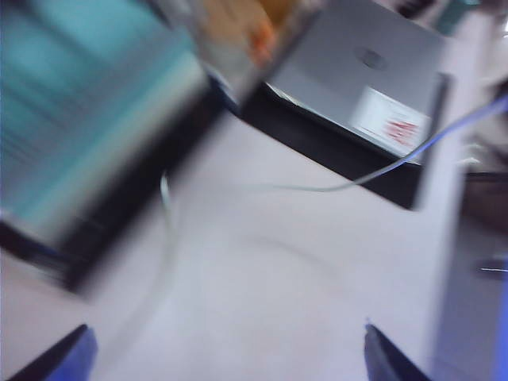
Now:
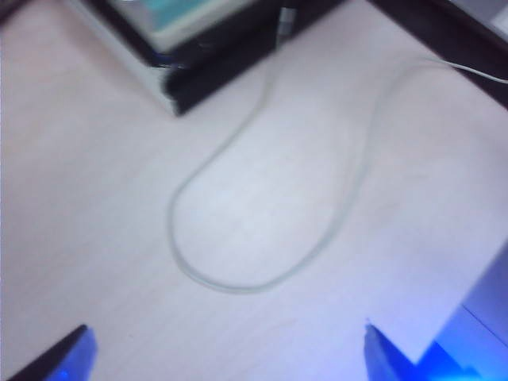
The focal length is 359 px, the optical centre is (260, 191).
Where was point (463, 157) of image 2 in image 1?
[362, 257]
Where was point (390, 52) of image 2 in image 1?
[274, 168]
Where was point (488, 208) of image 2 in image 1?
[397, 303]
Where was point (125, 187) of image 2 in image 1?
out of view
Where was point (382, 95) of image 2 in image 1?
[278, 213]
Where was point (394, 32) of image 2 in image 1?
[272, 147]
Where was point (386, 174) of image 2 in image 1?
[303, 296]
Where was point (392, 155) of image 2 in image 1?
[303, 275]
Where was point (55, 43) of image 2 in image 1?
out of view
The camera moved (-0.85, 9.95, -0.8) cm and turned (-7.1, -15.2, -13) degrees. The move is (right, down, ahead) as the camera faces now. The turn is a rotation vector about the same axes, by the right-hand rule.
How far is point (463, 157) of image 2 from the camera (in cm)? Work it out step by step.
In image 1: (362, 257)
Lens distortion: small
Corrected for the turn = (362, 257) rotated by (7.1, 15.2, 13) degrees = (457, 251)
Disparity in y = 251 - 157 = 94 px
Pixels from centre = 251 - 191 = 60 px
Depth = (focal length × move down - pixels from centre × move ahead) / disparity = (359 × 9.95 - 60 × (-0.8)) / 94 = (3572.05 - (-48)) / 94 = 3620.05 / 94 = 38.5 cm
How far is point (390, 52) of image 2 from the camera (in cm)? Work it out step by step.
In image 1: (274, 168)
Lens distortion: small
Corrected for the turn = (274, 168) rotated by (7.1, 15.2, 13) degrees = (384, 136)
Disparity in y = 136 - 52 = 84 px
Pixels from centre = 136 - 191 = -55 px
Depth = (focal length × move down - pixels from centre × move ahead) / disparity = (359 × 9.95 - (-55) × (-0.8)) / 84 = (3572.05 - 44) / 84 = 3528.05 / 84 = 42.0 cm
